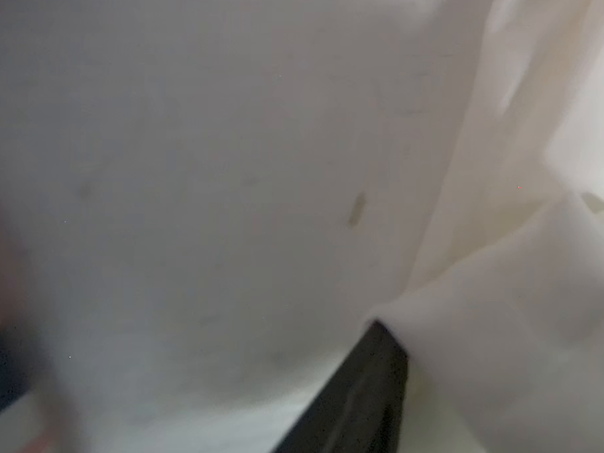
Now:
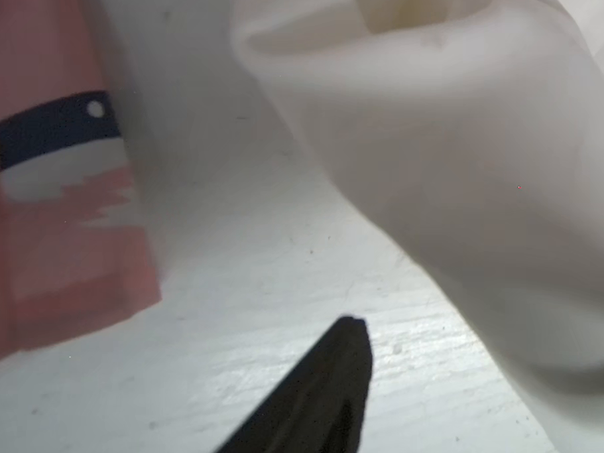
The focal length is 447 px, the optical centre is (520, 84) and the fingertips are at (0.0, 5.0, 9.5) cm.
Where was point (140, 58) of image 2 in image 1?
[49, 262]
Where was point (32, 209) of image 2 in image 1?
out of view
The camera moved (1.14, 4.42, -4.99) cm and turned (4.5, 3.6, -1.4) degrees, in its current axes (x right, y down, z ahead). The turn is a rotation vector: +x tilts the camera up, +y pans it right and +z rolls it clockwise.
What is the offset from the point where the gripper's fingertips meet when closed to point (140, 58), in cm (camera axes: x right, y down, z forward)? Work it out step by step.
In image 1: (49, 262)
Lens distortion: small
Corrected for the turn = (49, 262) rotated by (-4.5, -3.6, 1.4) degrees = (-39, 306)
Disparity in y = 306 - 58 = 248 px
Pixels from centre = 306 - 84 = 222 px
Depth = (focal length · move down - pixels from centre · move ahead) / disparity = (447 · 4.42 - 222 · (-4.99)) / 248 = (1975.74 - (-1107.78)) / 248 = 3083.52 / 248 = 12.4 cm
Right of the camera = (x - centre x) · depth / focal length = (140 - 520) · 12.4 / 447 = -10.5 cm
Down from the camera = (y - centre y) · depth / focal length = (58 - 84) · 12.4 / 447 = -0.7 cm
From the fingertips = (right, down, depth) - fingertips = (-10.5, -0.7, 12.4) - (0.0, 5.0, 9.5) = (-10.5, -5.7, 2.9) cm
Would the fingertips close on that exact spot? no
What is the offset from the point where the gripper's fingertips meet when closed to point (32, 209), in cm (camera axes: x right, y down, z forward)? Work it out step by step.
In image 1: out of view, so can't triangulate
Depth ≈ 10.6 cm
Right of the camera ≈ -11.6 cm
Down from the camera ≈ 2.8 cm
From the fingertips = (right, down, depth) - fingertips = (-11.6, 2.8, 10.6) - (0.0, 5.0, 9.5) = (-11.6, -2.2, 1.1) cm
Would the fingertips close on that exact spot? no
